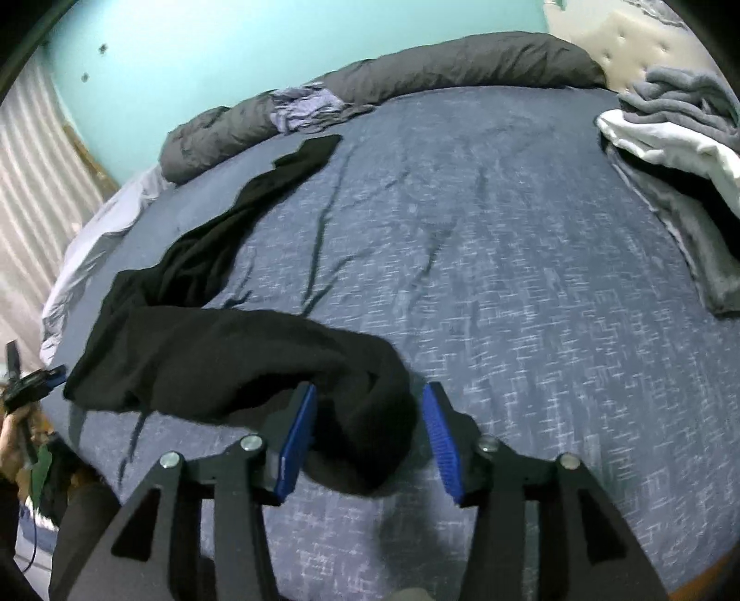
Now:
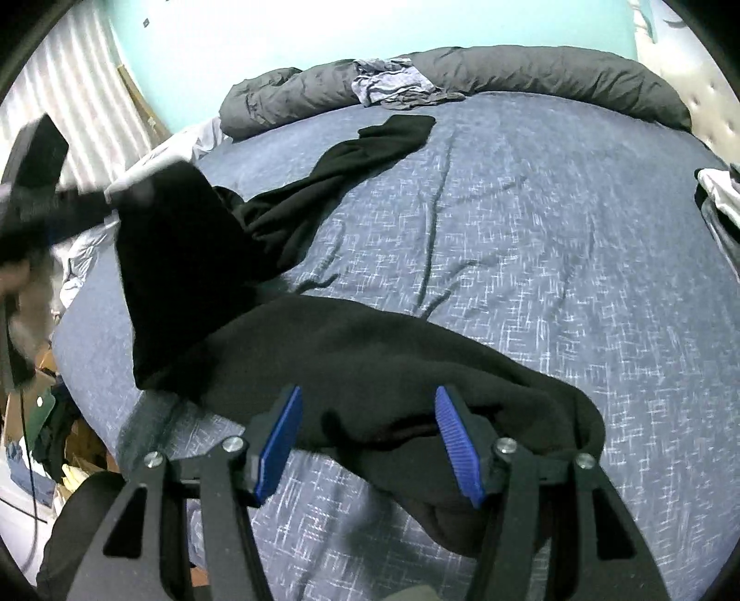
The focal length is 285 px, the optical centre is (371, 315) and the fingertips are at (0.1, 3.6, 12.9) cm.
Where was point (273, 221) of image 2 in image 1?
[195, 256]
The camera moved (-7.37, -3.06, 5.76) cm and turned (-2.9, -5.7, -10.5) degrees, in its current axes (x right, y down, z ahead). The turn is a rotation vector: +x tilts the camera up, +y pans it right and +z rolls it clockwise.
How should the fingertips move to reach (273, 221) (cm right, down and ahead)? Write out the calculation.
In image 1: (195, 256)
Lens distortion: too large to triangulate
Depth by eye ≈ 30.9 cm
Right of the camera ≈ -11.7 cm
Down from the camera ≈ -11.1 cm
Offset = (right, down, depth) - fingertips = (-11.7, -11.1, 30.9) - (0.1, 3.6, 12.9) = (-11.8, -14.7, 18.0) cm
Between the fingers? no
